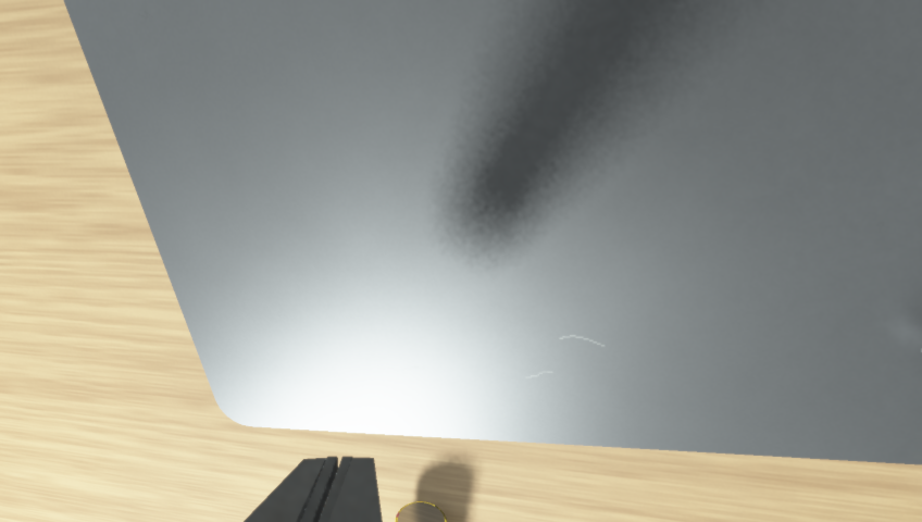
(1) How close are the fingertips to pixel (672, 412), distance-wise? Use a full sentence.
Solution: Pixel (672, 412) lies roughly 76 millimeters from the fingertips.
(2) left or right of the jaws: pixel (244, 327)
Use a full sentence.
Solution: From the hand's current position, pixel (244, 327) is to the left.
(3) What's the distance between the gripper's fingertips and pixel (489, 288)? Use a full sentence.
Solution: Measured at the fingertips, my distance to pixel (489, 288) is 52 millimeters.
(4) in gripper frame, up/down to pixel (244, 327)? Use a full sentence.
Solution: Seen from the wrist camera, pixel (244, 327) sits off the gripper axis vertically, at 23 millimeters up.
